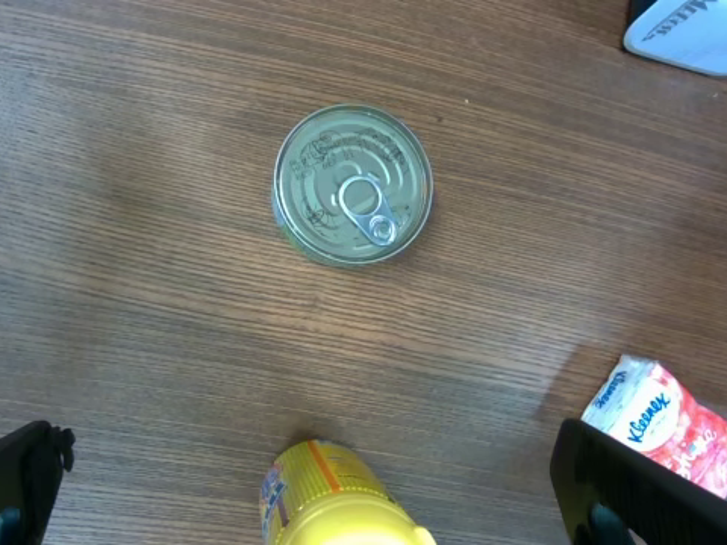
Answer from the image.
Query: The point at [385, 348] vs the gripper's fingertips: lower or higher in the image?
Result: higher
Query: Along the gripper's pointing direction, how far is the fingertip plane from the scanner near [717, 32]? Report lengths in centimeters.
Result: about 22.4 cm
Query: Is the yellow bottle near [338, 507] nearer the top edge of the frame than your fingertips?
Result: no
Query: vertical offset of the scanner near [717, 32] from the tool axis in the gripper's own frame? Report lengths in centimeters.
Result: up 7.4 cm
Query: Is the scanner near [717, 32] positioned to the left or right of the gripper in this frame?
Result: right
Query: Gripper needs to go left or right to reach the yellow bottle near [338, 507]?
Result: right
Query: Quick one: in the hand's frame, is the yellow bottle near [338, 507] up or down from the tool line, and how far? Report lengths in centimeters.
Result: down 7.5 cm
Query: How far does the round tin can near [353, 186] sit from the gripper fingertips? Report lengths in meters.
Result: about 0.156 m
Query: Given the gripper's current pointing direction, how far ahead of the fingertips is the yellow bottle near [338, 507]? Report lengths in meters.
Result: about 0.046 m
